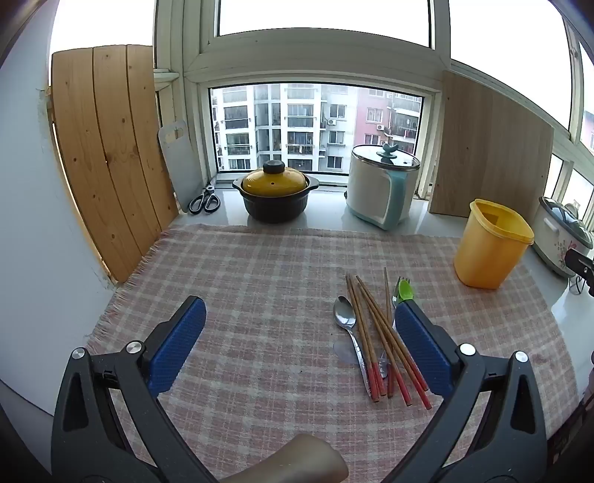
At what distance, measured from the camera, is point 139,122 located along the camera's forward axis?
348 millimetres

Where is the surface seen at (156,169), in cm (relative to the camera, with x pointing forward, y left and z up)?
(44.0, 32.5, 15.0)

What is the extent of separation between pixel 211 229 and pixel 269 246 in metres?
0.153

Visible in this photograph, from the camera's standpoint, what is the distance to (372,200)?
485 mm

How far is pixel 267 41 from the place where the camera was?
0.423 m

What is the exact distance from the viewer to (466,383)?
46mm

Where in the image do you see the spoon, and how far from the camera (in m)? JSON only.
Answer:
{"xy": [344, 316], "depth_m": 0.314}

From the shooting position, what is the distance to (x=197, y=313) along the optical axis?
0.098m

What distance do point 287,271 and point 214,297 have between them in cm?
13.5

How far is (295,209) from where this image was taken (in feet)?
1.682

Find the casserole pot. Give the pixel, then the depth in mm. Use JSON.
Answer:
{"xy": [275, 193], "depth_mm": 472}

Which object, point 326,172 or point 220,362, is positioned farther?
point 326,172

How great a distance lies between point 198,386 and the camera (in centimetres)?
22.5

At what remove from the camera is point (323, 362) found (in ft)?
0.869

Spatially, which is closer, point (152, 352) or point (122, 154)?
point (152, 352)

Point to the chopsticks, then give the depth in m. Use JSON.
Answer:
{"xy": [364, 337], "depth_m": 0.284}

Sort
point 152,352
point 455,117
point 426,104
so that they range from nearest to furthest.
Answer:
point 152,352 < point 455,117 < point 426,104

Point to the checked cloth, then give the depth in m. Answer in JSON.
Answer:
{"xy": [260, 282], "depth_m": 0.378}

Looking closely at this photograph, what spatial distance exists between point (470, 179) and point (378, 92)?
1.203ft

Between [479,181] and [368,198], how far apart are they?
1.280ft

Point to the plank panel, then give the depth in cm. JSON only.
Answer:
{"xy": [111, 149], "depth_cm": 29.2}

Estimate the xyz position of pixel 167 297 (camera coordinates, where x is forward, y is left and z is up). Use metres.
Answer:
(0.338, 0.225, -0.109)
